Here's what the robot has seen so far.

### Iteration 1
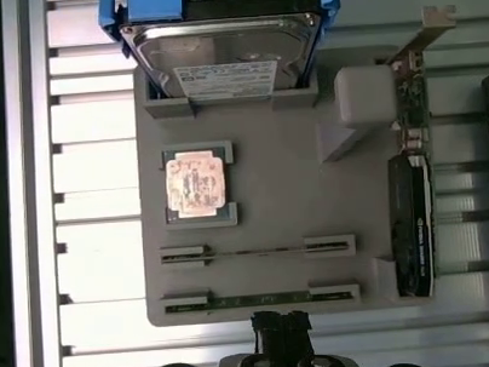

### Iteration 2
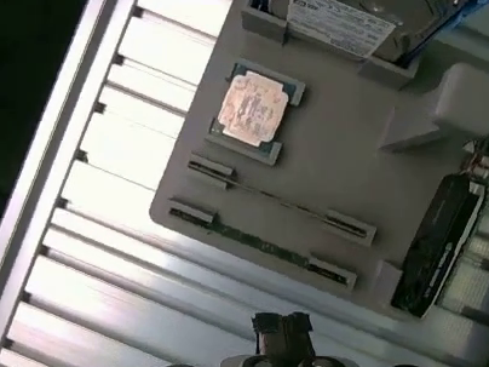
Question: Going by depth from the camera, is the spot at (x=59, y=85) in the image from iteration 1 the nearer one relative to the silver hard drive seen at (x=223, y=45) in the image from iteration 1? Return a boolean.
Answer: False

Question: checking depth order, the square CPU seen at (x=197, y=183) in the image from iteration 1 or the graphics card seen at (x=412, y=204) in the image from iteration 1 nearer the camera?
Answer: The graphics card.

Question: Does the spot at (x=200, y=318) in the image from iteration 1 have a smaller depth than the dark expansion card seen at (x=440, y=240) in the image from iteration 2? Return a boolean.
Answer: False

